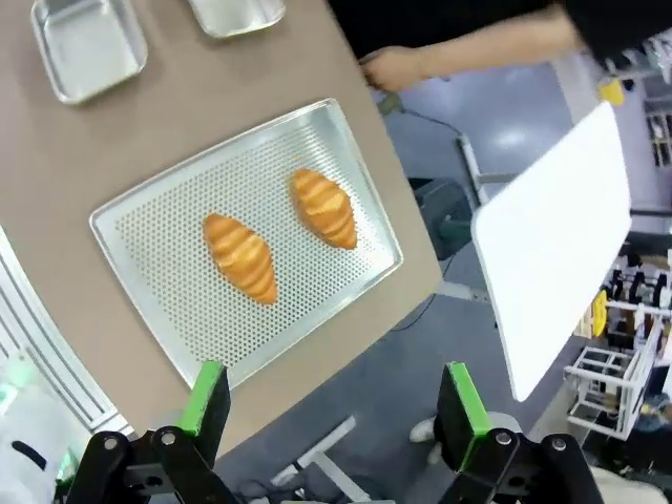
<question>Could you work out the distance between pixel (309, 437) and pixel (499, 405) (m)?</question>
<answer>1.510 m or so.</answer>
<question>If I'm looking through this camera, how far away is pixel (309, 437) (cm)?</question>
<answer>164.0 cm from the camera.</answer>
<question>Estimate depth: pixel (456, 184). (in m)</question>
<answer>That's 1.388 m.</answer>
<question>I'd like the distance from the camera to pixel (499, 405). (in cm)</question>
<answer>Roughly 240.5 cm.</answer>
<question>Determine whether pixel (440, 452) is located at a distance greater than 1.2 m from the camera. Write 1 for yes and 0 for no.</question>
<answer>1</answer>
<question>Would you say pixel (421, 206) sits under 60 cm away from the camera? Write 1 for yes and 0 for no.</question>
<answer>0</answer>
